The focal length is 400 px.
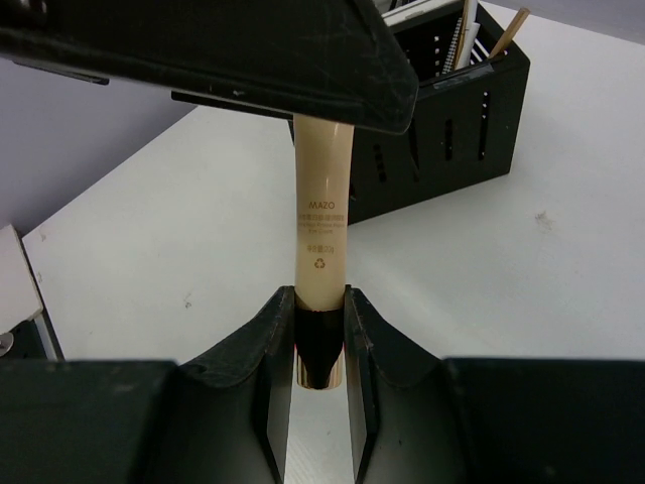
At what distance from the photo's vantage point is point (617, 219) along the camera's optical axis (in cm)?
34.1

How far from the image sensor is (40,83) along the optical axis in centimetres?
49.1

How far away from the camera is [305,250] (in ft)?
0.437

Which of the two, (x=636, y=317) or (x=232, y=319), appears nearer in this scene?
(x=636, y=317)

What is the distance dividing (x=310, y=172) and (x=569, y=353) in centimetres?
27.6

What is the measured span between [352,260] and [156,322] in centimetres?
21.4

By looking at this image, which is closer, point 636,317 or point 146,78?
point 146,78

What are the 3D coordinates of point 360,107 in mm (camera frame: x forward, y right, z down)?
(87, 9, -29)

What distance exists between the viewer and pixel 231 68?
0.079m

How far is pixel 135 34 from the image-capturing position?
0.074 metres

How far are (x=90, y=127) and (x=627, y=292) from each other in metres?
0.651

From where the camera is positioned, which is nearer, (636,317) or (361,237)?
(636,317)

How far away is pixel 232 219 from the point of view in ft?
1.510

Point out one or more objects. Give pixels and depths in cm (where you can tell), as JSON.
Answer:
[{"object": "black mesh compartment box", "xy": [454, 111]}, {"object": "beige makeup tube", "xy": [323, 217], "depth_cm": 13.2}]

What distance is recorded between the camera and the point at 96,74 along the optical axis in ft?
0.237

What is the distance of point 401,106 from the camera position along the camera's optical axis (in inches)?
3.50

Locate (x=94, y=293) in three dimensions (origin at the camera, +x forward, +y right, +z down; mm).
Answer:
(457, -261, 62)

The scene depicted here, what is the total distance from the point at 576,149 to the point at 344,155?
360 mm
